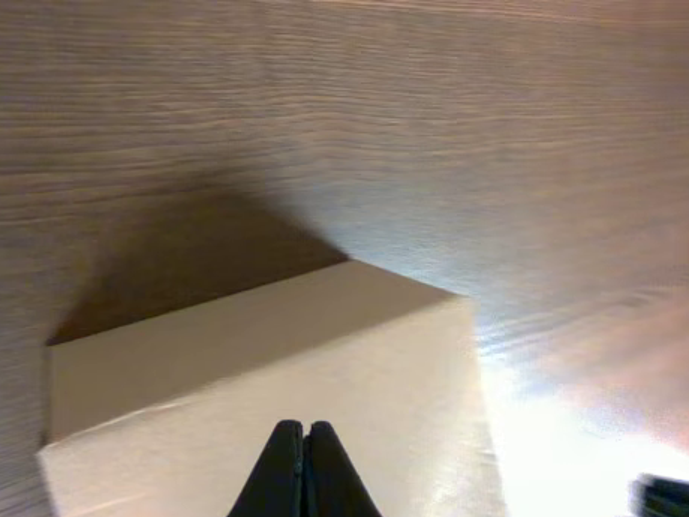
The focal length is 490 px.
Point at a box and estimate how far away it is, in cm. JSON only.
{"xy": [337, 345], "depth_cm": 21.3}
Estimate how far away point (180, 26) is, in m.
0.249
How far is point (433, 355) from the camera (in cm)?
24.2
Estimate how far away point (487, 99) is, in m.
0.355
